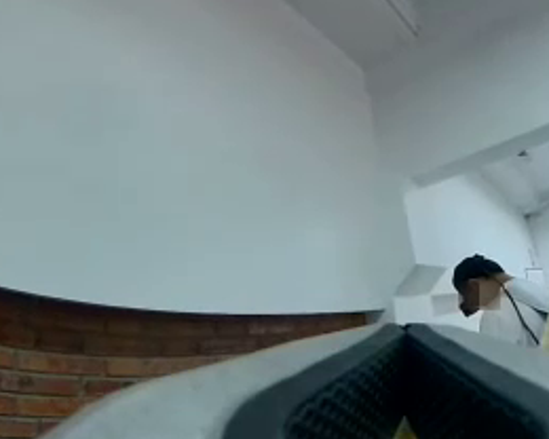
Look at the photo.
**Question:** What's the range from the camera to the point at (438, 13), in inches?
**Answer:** 65.6 in

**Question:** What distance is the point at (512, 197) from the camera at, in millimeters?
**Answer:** 4057 mm

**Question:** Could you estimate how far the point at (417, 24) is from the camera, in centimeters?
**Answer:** 174.3 cm

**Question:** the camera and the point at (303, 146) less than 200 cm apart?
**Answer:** yes

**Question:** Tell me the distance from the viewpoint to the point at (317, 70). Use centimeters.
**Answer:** 173.1 cm

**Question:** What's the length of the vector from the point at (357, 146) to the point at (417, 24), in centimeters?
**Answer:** 98.1 cm

